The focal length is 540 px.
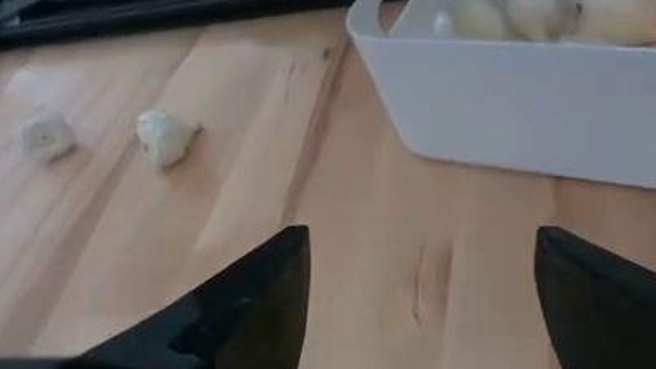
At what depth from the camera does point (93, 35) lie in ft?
1.666

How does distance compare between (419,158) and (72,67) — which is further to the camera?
(72,67)

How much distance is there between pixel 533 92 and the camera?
0.700 ft

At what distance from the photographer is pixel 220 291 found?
7.9cm

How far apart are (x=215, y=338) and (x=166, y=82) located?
0.380m

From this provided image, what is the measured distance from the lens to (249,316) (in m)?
0.074

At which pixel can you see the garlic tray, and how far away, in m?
(626, 73), 0.187 m

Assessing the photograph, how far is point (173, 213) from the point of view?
316 mm

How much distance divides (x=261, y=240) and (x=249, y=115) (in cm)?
10.6

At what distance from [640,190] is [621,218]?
0.019m

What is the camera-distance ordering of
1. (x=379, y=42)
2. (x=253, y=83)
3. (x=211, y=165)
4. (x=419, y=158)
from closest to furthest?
(x=379, y=42), (x=419, y=158), (x=211, y=165), (x=253, y=83)

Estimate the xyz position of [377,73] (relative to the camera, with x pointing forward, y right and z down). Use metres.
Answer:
(0.248, 0.024, -0.052)

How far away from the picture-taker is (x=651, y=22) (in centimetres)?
26.8

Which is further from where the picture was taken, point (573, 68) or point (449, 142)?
point (449, 142)

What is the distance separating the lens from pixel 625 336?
7.1cm

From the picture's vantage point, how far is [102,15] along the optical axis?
0.498 metres

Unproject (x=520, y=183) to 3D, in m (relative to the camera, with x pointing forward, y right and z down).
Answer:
(0.254, 0.094, 0.000)

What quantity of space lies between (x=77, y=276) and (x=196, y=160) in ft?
0.302
